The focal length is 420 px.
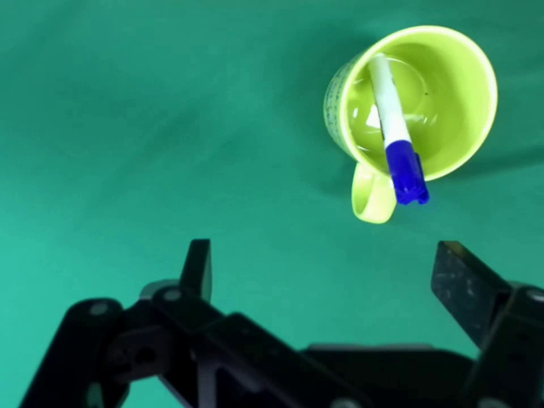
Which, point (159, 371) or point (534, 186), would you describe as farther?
point (534, 186)

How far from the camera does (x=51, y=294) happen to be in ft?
1.207

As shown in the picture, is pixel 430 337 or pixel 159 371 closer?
pixel 159 371

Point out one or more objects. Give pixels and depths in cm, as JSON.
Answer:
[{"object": "blue cap", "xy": [406, 171], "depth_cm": 23.2}, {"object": "blue-capped marker", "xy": [394, 127], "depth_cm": 25.5}, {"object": "green-draped table", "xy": [318, 292], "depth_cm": 37.1}, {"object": "white barrel", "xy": [387, 99], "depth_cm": 27.3}, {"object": "yellow mug", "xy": [487, 107], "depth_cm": 24.2}]

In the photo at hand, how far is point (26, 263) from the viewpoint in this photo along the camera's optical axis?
1.182 feet

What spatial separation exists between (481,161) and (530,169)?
39 mm

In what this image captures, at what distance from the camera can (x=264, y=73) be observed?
1.073 ft

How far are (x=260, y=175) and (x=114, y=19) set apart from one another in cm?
16.6

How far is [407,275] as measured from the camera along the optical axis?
367mm

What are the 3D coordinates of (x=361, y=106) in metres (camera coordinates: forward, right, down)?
(0.327, 0.069, -0.076)

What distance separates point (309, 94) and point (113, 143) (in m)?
0.165

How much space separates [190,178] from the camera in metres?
0.345

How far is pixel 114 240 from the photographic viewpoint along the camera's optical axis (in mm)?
357

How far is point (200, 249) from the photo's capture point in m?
0.143

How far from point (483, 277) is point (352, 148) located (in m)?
0.128

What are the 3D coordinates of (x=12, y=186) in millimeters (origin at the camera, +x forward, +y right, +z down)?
(344, -223, -15)

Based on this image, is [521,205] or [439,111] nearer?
[439,111]

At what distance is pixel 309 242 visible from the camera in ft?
1.181
